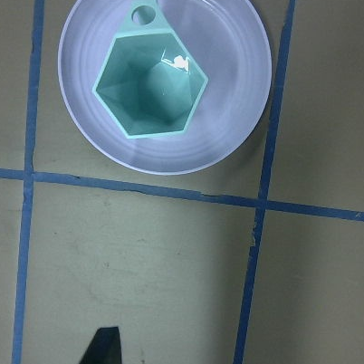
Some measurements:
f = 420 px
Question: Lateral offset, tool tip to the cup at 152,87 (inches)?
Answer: 2.9 inches left.

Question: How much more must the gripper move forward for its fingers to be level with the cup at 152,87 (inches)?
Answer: 10.6 inches.

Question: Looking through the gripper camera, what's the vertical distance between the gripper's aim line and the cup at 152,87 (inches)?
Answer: 4.8 inches up.

